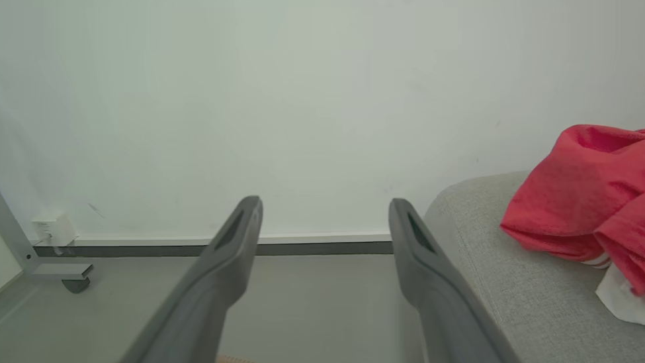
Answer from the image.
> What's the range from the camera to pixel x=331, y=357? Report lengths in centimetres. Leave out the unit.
61.7
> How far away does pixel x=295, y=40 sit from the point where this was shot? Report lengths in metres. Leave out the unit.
0.652
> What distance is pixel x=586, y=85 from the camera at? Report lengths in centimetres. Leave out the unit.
60.8
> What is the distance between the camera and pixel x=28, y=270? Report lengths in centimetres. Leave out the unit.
83.7
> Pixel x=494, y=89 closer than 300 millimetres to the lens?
Nope.
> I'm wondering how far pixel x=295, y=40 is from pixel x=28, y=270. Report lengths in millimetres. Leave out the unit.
903
